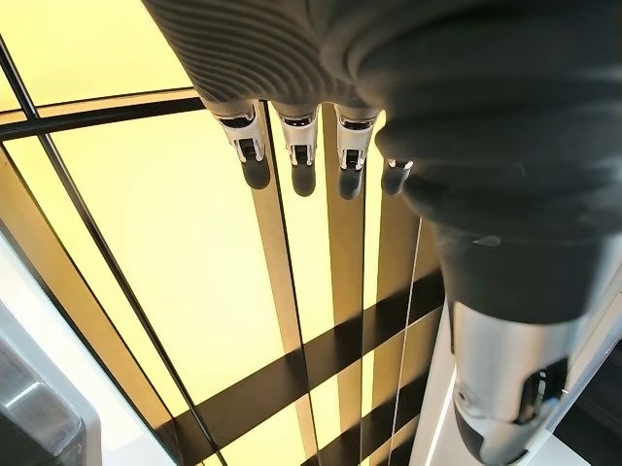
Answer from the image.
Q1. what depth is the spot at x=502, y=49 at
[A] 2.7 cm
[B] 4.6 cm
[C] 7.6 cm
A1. [B] 4.6 cm

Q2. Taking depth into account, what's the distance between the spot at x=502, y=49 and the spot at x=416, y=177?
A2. 2.8 cm

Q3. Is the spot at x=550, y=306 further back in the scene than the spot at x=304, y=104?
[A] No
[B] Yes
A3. [A] No

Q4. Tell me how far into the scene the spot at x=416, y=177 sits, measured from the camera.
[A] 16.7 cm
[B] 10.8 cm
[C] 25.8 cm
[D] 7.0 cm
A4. [D] 7.0 cm

